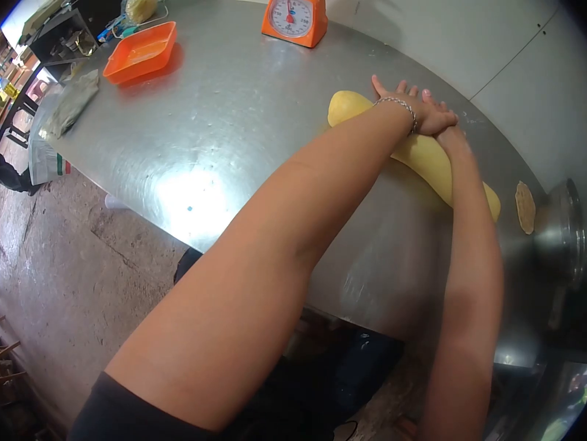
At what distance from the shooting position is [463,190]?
0.265 metres

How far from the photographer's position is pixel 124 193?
276 millimetres

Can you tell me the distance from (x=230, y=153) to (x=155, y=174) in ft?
0.393

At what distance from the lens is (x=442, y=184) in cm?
30.4

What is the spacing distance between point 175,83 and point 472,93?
0.682 m

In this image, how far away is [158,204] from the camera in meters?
0.282

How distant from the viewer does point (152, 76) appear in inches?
12.38

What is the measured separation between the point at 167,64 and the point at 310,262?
461mm

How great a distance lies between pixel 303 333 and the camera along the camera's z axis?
0.537m

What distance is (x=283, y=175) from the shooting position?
17.7 centimetres

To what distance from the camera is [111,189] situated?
0.897ft

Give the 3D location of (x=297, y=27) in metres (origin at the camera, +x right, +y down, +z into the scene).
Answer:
(0.011, -0.384, 0.327)

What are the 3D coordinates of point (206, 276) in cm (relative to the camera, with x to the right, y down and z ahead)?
(-5.8, 3.7, 13.9)

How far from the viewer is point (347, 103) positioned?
0.283m

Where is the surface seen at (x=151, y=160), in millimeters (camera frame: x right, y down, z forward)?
(-217, -93, 288)
